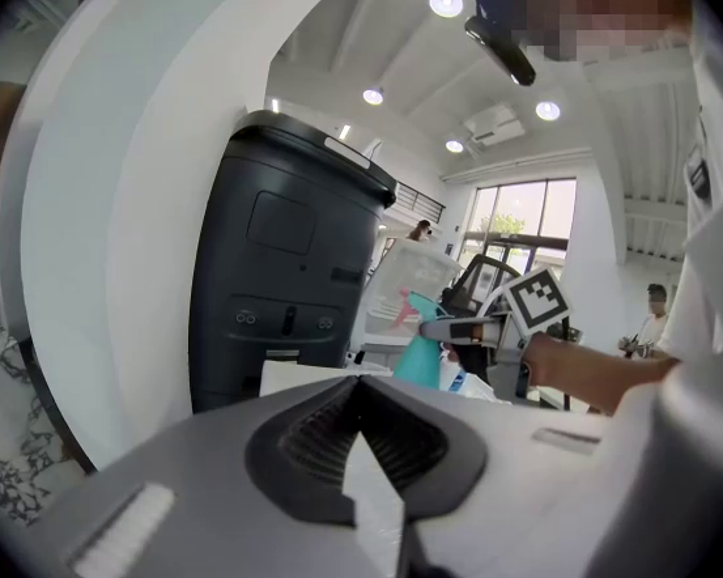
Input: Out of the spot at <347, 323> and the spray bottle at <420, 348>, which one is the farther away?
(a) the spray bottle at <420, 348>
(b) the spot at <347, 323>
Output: b
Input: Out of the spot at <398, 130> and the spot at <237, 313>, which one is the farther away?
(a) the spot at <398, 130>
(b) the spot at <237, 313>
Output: a
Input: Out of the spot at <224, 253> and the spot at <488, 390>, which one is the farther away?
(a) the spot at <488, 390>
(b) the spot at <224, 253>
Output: a
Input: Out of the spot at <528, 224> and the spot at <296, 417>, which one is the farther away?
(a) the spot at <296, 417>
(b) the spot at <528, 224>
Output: b
